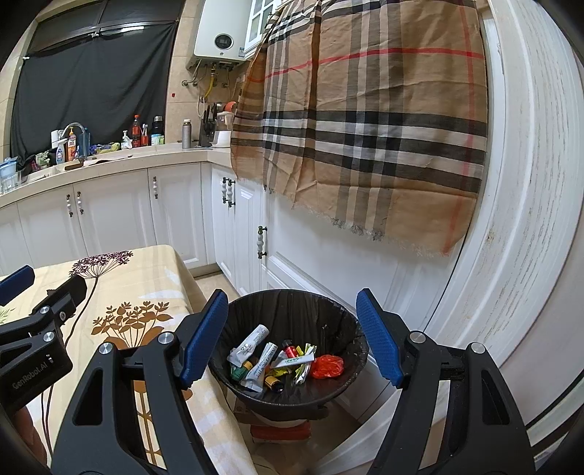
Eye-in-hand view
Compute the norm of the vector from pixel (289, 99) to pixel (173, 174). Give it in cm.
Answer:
They're about 83.9 cm apart.
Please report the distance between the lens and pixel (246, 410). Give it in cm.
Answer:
About 40.9 cm.
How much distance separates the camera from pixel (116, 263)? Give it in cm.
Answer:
Looks like 35.9 cm.
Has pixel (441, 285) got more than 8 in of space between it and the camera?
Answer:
Yep.
